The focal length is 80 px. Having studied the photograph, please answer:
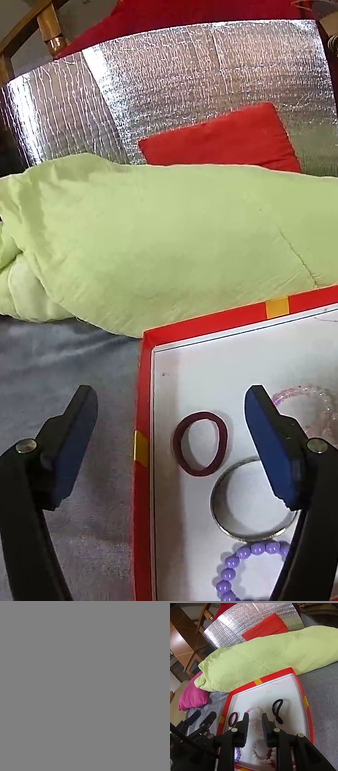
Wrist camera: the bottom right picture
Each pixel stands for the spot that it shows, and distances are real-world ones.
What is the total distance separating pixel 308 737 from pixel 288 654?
22.0cm

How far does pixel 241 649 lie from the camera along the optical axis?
0.900ft

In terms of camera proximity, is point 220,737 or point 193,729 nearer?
point 220,737

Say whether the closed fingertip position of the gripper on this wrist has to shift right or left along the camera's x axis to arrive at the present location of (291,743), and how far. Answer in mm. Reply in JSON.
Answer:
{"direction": "right", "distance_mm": 38}

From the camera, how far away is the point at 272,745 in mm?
64

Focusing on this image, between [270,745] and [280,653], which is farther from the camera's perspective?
[280,653]

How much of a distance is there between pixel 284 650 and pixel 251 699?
0.19 m

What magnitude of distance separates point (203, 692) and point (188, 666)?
676 mm

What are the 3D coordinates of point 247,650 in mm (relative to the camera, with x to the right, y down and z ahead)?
(-21, -130, 257)

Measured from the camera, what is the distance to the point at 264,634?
1.946 feet

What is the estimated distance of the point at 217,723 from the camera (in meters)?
0.29

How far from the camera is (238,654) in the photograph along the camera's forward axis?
270mm

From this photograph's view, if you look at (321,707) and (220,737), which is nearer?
(220,737)

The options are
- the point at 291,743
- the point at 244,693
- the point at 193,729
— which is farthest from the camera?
the point at 193,729

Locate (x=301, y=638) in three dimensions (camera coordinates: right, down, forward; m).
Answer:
(0.149, -0.158, 0.185)

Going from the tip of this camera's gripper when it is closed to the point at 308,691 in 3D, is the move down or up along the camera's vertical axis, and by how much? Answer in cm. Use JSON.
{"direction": "up", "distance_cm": 3.9}

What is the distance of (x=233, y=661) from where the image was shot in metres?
0.28

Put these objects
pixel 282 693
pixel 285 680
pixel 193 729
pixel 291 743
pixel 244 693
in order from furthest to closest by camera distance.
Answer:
pixel 193 729
pixel 244 693
pixel 285 680
pixel 282 693
pixel 291 743

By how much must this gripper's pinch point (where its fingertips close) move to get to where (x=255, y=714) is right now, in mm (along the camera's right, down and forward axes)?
(4, 28, 86)

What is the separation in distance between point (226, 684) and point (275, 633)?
575mm

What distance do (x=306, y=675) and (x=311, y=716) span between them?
0.13 metres

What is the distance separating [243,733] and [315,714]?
14.9cm

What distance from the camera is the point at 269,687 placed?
0.828 ft

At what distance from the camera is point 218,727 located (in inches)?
8.96

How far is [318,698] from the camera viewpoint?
14.0 centimetres

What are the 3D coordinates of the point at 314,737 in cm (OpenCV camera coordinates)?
(11.5, 9.1, 9.2)

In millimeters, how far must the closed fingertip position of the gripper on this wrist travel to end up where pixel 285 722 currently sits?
76
